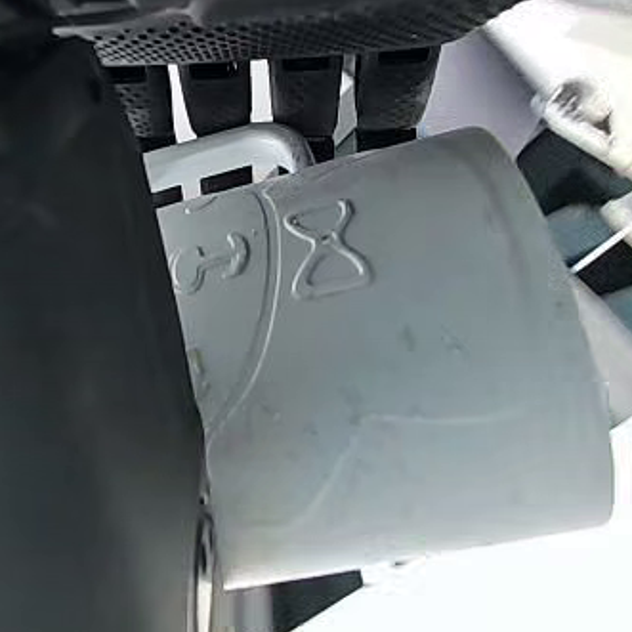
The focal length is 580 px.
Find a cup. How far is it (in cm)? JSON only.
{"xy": [398, 325], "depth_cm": 8.4}
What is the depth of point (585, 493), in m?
0.079
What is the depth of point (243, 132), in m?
0.139
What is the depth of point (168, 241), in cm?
10.1
